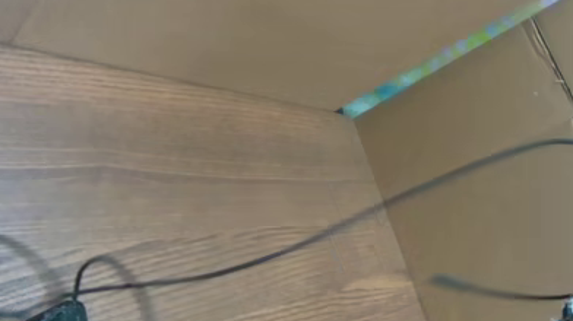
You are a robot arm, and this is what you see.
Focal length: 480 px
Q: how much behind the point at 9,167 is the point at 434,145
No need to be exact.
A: 18 inches.
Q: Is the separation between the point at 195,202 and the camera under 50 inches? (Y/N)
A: Y.
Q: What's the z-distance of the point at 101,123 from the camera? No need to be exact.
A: 25 inches.
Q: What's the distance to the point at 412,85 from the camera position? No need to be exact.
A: 41 inches.
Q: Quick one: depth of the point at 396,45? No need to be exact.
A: 34 inches.
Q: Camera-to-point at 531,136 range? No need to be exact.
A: 34 inches.
